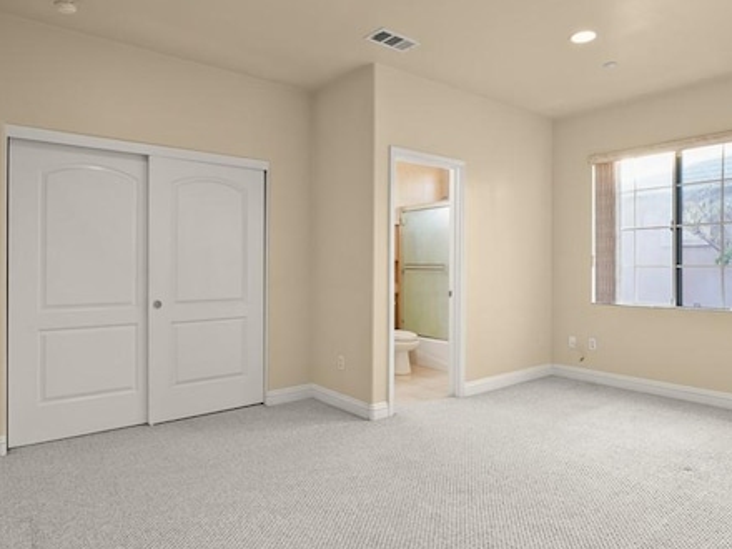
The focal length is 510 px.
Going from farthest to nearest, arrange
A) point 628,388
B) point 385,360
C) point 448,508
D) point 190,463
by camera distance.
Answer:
1. point 628,388
2. point 385,360
3. point 190,463
4. point 448,508

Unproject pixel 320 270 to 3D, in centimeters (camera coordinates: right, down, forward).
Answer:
(-40, -4, 451)

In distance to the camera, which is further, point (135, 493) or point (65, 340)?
point (65, 340)

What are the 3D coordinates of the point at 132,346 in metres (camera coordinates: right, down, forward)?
(-1.67, 0.52, 3.75)

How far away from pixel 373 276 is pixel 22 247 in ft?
7.60

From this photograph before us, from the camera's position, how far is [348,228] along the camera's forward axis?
417 cm

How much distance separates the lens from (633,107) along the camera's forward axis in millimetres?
4748

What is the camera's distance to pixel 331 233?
172 inches

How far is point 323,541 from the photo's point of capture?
2163 mm

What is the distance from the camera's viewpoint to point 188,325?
157 inches

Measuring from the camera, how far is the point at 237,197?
421 centimetres

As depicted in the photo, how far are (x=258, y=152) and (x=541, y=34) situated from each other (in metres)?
2.31

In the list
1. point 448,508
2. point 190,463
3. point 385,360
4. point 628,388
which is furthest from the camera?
point 628,388

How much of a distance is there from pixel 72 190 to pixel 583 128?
4.57 metres

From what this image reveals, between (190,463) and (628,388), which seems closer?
(190,463)

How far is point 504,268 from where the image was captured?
497cm

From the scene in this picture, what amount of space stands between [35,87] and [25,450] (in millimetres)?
2273

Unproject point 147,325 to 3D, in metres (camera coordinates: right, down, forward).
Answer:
(-1.59, 0.37, 3.81)

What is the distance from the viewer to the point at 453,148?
176 inches

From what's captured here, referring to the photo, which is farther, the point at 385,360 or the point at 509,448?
the point at 385,360

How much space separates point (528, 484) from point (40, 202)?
342 cm

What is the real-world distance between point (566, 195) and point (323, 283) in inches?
108

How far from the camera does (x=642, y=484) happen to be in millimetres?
2691
